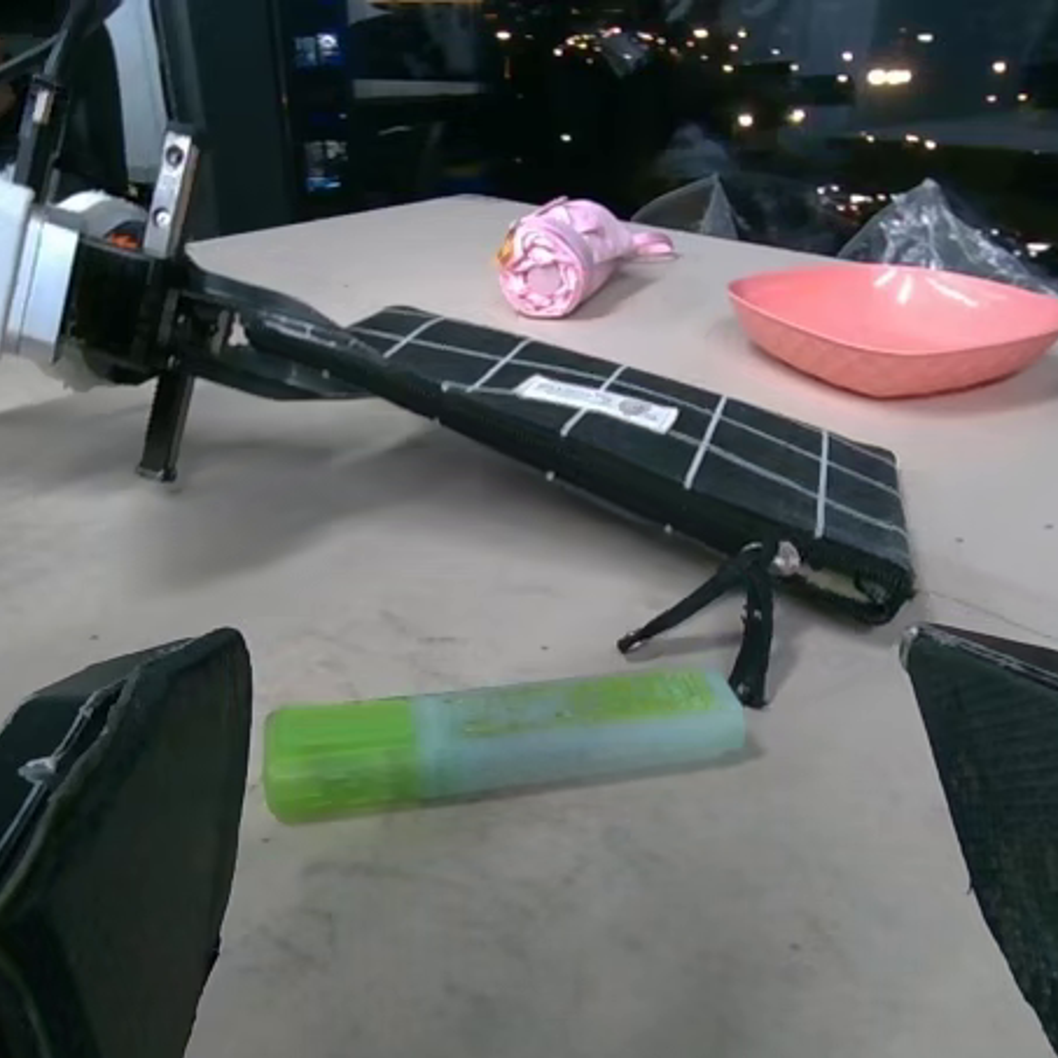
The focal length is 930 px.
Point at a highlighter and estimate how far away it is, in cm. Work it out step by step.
Position in the image: (505, 734)
Edge pixels: (262, 768), (740, 709)
Size in the image = sqrt((740 - 262)^2 + (768 - 709)^2) = 482 px
Physical size ≈ 11.3 cm
Depth = focal length * physical size / size in the image = 930 * 11.3 / 482 = 21.8 cm
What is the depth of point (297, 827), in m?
0.211
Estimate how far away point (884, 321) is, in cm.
51.0
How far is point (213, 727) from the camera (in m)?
0.088
